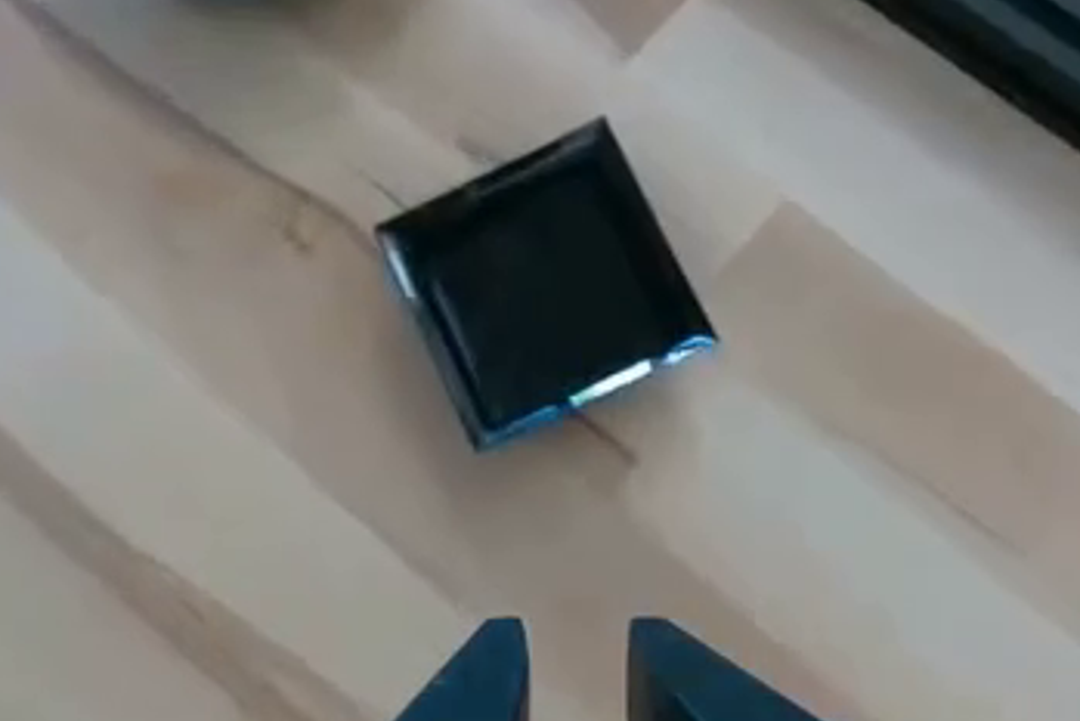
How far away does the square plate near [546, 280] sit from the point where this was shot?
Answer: ~25.0 cm
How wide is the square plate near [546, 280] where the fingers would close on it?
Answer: ~6.4 cm
